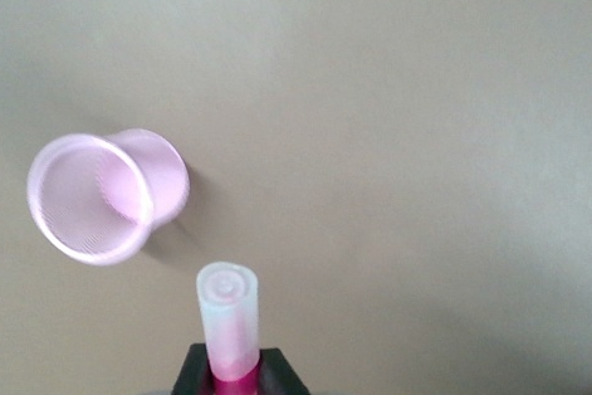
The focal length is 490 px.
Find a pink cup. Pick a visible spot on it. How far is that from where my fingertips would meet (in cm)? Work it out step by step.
Where the fingertips would meet: at (239, 393), depth ≈ 16.4 cm
Pink cup: at (99, 191), depth ≈ 41.4 cm
Ahead = object depth − fingertip depth = 41.4 − 16.4 = 25.0 cm
Right of the fingertips ≈ -13.5 cm
Down from the fingertips ≈ -7.7 cm
Total distance = √(ahead² + right² + down²) = √(25.0² + (-13.5)² + (-7.7)²) = 29.4 cm
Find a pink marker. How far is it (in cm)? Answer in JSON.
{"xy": [225, 284], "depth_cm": 12.1}
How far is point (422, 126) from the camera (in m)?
0.389
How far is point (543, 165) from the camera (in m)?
0.383
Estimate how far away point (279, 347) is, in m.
0.451
